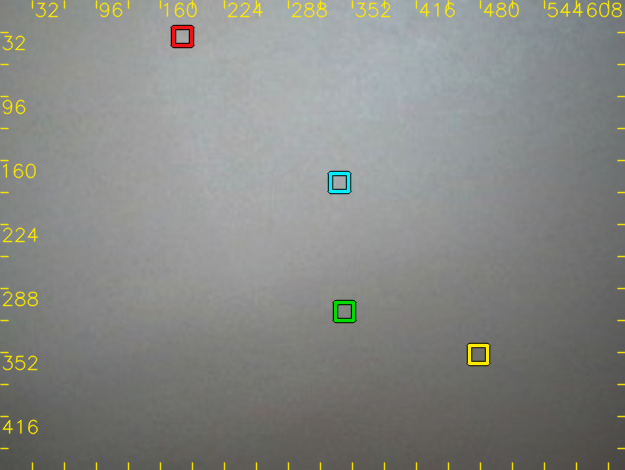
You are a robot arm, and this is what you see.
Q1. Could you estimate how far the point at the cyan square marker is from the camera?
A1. 61.5 cm

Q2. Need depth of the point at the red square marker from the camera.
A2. 61.5 cm

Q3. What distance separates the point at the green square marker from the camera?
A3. 62.4 cm

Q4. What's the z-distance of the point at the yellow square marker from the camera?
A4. 61.8 cm

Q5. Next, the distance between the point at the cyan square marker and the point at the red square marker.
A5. 13.2 cm

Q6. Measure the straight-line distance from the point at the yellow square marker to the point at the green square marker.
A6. 9.5 cm

